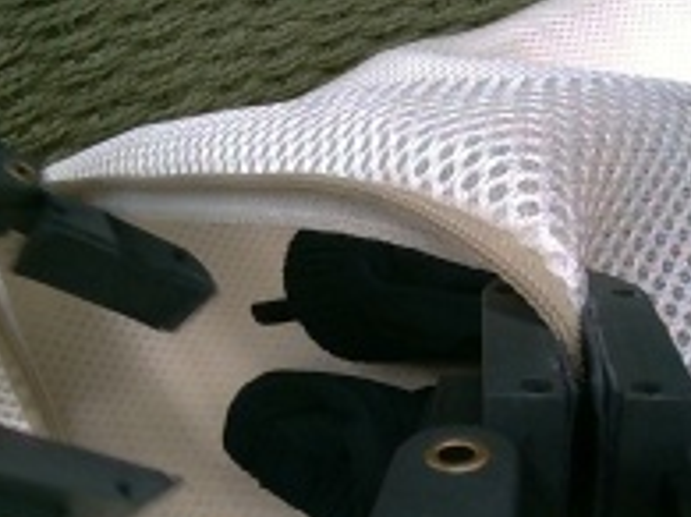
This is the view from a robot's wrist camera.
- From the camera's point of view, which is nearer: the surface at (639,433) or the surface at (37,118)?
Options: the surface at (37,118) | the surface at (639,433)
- the surface at (639,433)
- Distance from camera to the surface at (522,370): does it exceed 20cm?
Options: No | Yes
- No
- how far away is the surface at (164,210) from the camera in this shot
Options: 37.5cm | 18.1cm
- 18.1cm
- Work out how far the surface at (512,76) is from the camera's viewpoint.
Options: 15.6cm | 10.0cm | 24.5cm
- 15.6cm
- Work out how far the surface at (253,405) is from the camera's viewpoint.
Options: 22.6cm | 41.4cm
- 22.6cm
